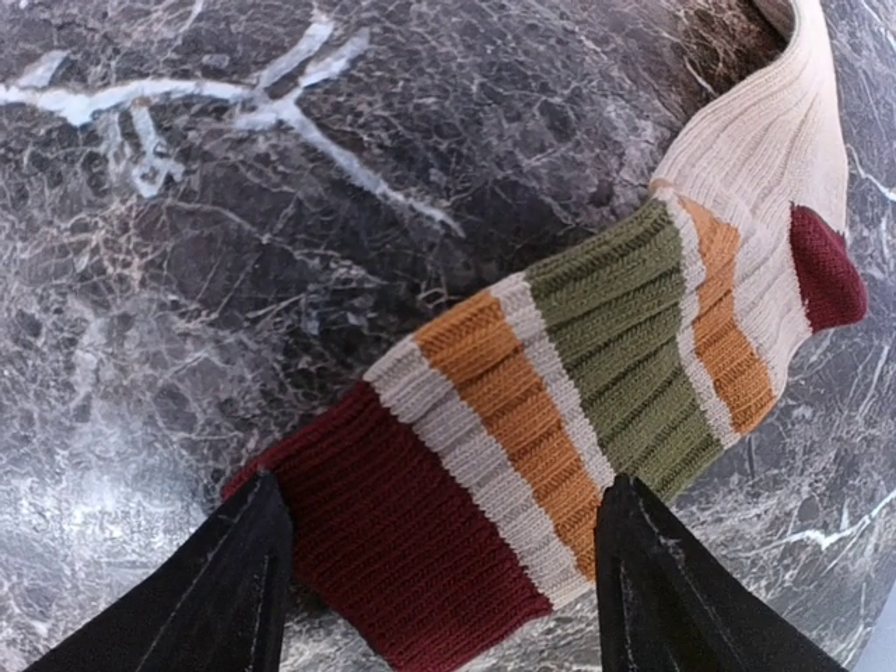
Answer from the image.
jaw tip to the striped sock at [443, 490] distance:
1.6 cm
